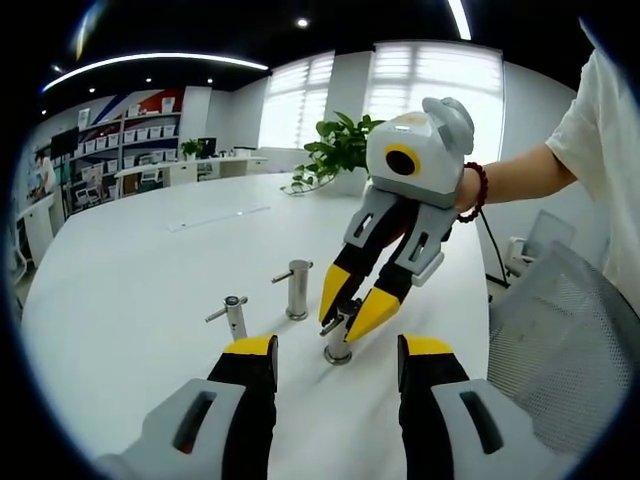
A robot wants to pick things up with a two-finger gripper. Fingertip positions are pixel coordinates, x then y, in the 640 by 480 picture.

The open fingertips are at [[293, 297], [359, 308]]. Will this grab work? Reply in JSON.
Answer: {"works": false, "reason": "finger_hits_object"}

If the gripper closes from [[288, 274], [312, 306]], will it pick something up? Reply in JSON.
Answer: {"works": true}

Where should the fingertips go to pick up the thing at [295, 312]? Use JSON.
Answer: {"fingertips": [[267, 285], [328, 296]]}

